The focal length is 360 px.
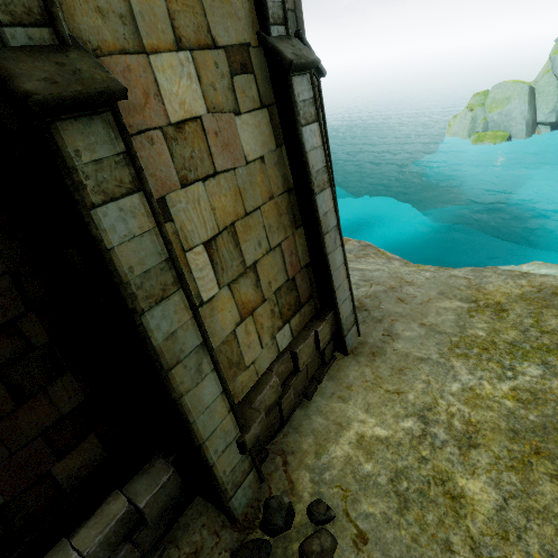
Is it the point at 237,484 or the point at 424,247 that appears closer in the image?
the point at 237,484

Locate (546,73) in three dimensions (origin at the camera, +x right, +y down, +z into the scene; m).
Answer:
(28.33, -21.81, 35.07)

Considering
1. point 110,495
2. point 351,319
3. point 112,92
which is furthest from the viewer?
point 351,319

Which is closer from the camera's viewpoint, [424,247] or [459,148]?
[424,247]

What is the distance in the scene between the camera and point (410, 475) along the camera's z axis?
5.73m

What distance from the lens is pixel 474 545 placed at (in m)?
4.95

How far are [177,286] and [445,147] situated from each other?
45885 millimetres

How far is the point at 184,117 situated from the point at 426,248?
2055 cm

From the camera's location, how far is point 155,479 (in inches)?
201

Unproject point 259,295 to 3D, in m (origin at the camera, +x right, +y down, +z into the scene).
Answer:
(-0.31, 0.25, 5.99)

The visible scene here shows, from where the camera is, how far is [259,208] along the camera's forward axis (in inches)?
225

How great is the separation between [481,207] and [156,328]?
32.8 metres

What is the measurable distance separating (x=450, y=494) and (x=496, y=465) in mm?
875

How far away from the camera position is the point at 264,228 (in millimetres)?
5875

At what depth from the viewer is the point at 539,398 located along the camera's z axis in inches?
251

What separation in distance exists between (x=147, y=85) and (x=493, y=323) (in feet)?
28.0

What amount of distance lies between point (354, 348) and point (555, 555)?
4.30 meters

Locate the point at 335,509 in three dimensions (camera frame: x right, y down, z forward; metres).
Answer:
(0.83, 3.32, 5.49)

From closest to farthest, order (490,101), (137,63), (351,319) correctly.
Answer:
(137,63), (351,319), (490,101)

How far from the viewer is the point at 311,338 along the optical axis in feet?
22.8

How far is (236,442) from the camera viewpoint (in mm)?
5347

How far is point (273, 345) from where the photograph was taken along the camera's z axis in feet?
21.2

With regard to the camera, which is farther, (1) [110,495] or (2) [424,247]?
(2) [424,247]
